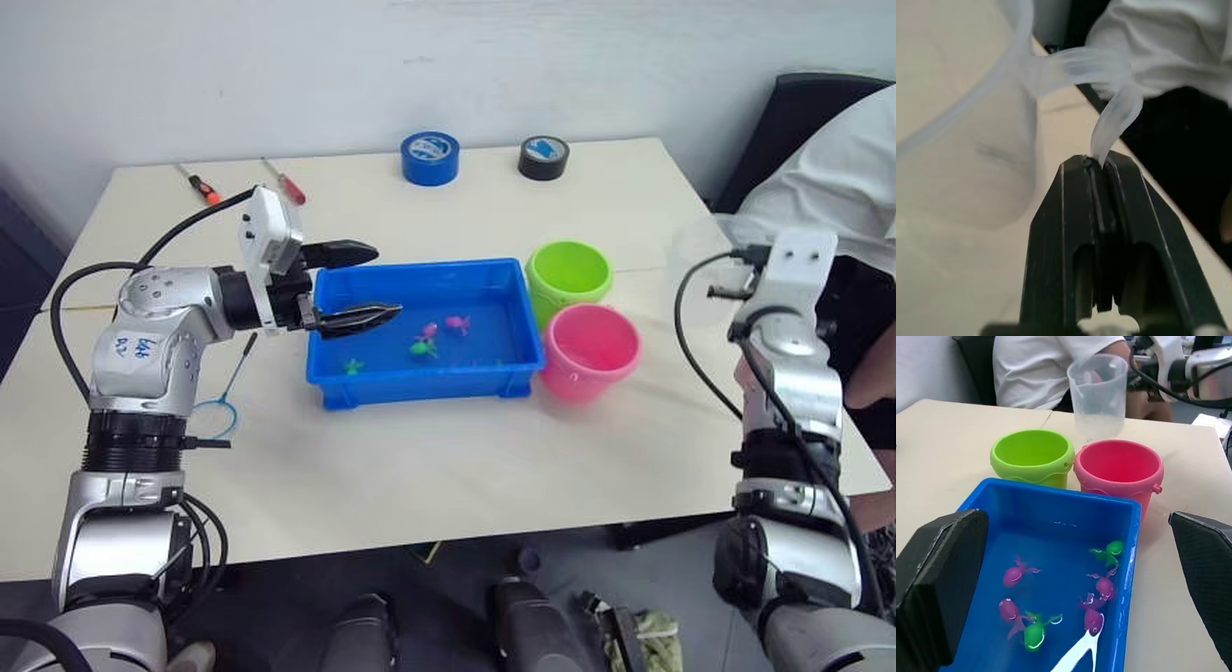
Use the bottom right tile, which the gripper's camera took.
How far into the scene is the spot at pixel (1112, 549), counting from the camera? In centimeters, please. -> 31.9
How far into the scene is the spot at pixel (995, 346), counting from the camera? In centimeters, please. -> 93.0
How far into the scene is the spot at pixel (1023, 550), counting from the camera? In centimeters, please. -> 34.8
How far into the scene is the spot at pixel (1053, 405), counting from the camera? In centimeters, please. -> 95.0
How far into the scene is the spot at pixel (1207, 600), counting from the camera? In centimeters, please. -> 7.4
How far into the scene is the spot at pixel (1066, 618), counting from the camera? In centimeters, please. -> 27.3
